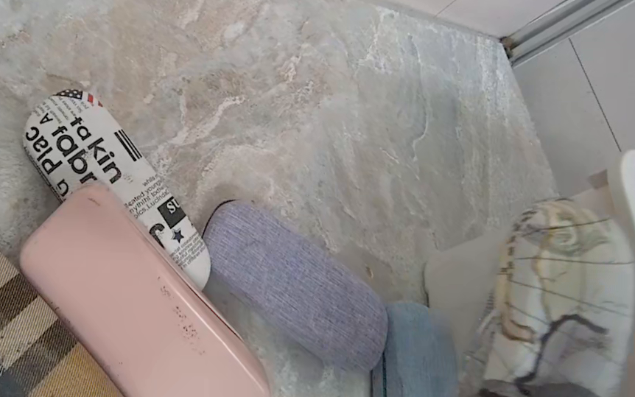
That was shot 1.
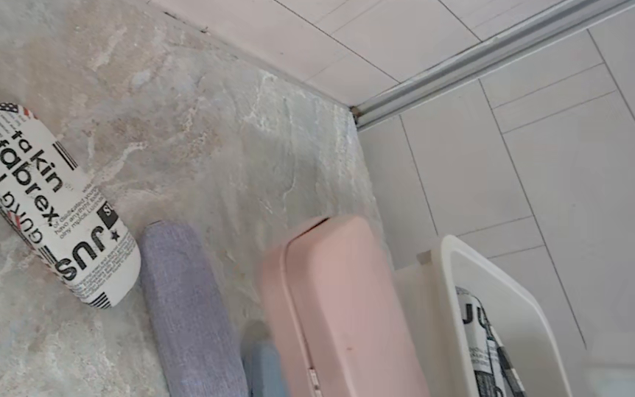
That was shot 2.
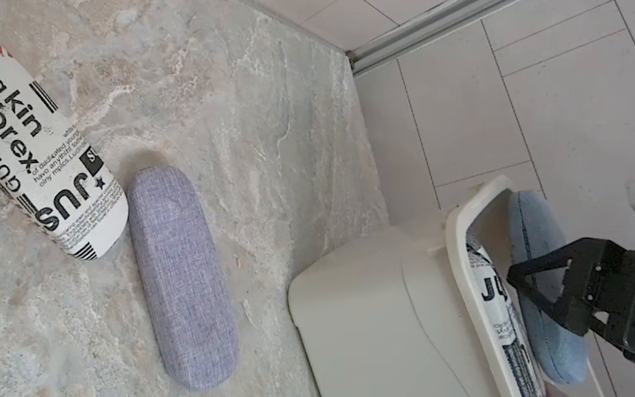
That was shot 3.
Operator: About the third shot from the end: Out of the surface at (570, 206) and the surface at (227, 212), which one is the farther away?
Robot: That's the surface at (227, 212).
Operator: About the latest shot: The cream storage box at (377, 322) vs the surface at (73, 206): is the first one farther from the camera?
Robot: yes
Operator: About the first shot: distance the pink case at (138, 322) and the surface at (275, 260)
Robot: That's roughly 12 centimeters.
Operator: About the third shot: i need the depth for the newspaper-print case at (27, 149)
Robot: 27 centimeters or so.
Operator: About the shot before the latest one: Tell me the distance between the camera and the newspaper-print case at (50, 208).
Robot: 30 centimeters from the camera.
